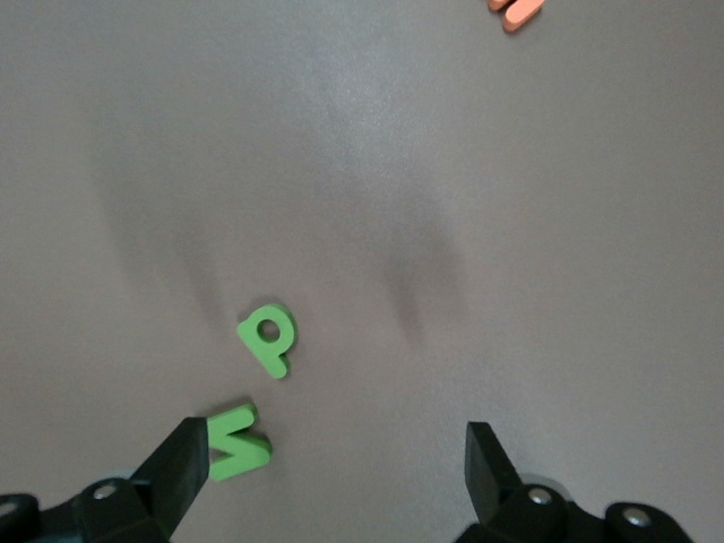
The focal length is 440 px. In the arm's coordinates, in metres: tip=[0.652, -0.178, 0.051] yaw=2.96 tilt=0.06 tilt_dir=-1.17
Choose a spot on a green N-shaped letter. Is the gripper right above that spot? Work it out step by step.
Green N-shaped letter: at (247, 453)
Going straight down, the gripper lands at: (348, 398)
Offset right in the image ≈ -0.049 m
Offset up in the image ≈ -0.025 m
Image right, in the arm's axes = (cos(yaw), sin(yaw)) = (cos(2.96), sin(2.96)) = (-0.984, 0.181)
Image up, in the arm's axes = (-sin(yaw), cos(yaw)) = (-0.181, -0.984)
Move = offset right * image right + offset up * image up = -0.049 * (-0.984, 0.181) + (-0.025) * (-0.181, -0.984) = (0.053, 0.016) m
Target = tip + move = (0.652, -0.178) + (0.053, 0.016) = (0.705, -0.162) m
Distance to move = sqrt(0.053^2 + 0.016^2) = 0.055 m
Lined up (within 0.02 m)? 0.055 >= 0.02, so no
